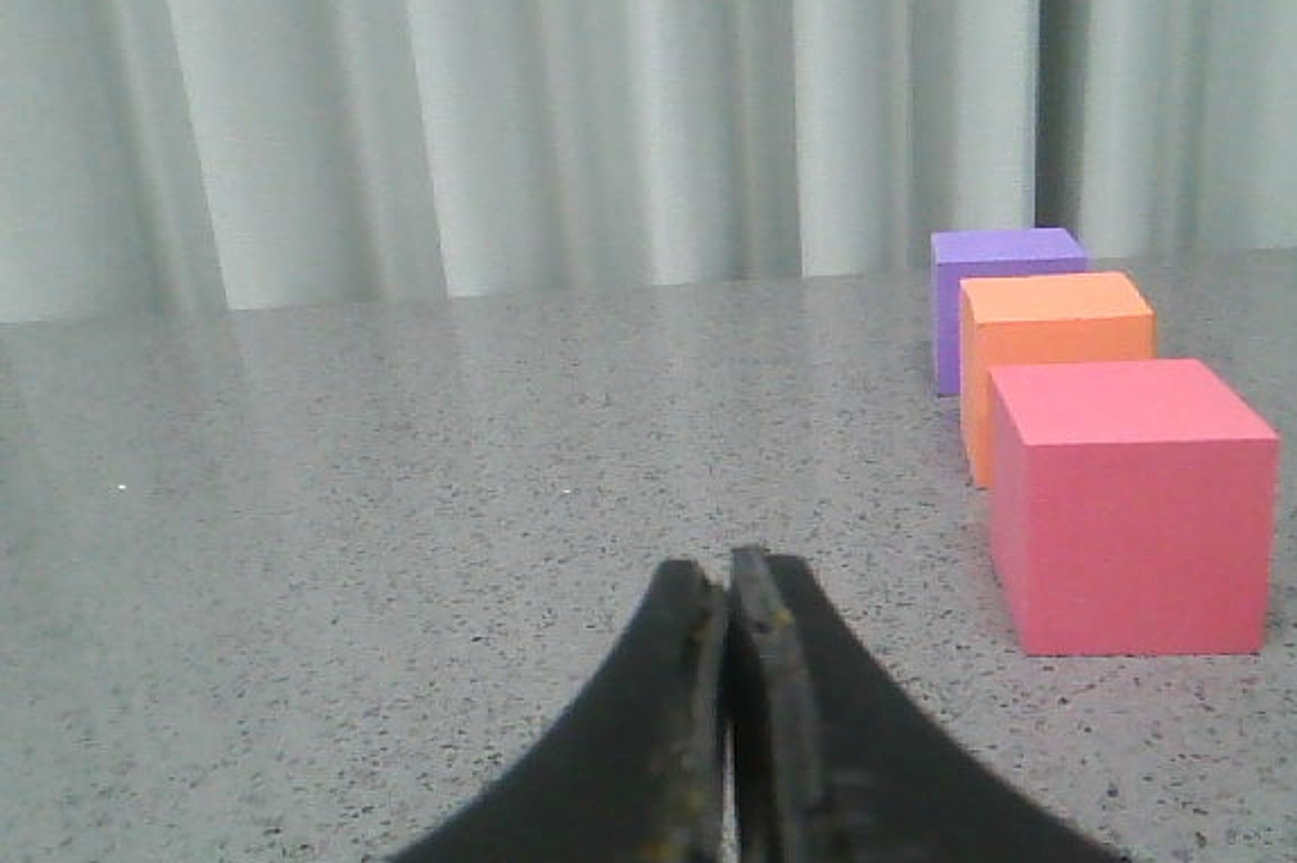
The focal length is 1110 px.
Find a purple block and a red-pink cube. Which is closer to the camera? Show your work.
Purple block: pixel (965, 254), depth ≈ 47.3 cm
Red-pink cube: pixel (1133, 502), depth ≈ 27.7 cm
Comparison: 27.7 < 47.3
Answer: red-pink cube
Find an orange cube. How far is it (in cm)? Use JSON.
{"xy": [1092, 315], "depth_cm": 36.9}
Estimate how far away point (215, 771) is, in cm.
27.2
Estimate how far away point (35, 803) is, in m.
0.265
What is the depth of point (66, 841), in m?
0.251
